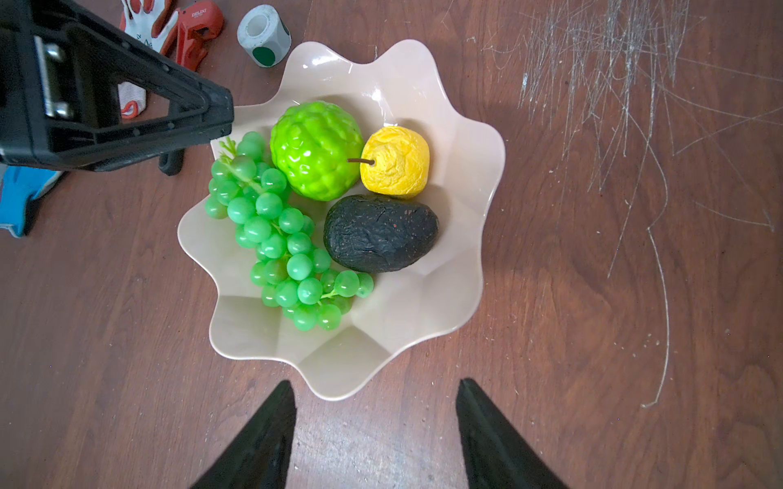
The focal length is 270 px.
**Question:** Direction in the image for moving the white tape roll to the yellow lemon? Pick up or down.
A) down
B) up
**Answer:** A

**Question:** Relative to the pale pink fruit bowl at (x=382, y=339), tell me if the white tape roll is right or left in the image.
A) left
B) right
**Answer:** A

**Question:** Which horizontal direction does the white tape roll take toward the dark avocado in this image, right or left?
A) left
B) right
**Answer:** B

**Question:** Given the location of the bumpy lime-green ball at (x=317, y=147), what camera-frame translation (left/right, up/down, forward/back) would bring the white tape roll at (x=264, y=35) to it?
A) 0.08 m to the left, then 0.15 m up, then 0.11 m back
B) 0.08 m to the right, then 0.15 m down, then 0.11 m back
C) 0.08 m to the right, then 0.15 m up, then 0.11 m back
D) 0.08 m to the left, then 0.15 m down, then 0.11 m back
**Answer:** B

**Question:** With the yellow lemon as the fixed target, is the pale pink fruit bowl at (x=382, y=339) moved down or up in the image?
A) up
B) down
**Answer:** A

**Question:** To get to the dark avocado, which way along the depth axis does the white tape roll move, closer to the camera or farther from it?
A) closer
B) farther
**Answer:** A

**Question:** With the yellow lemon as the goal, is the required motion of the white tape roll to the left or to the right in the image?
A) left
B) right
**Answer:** B

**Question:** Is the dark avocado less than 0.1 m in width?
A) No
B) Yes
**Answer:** B

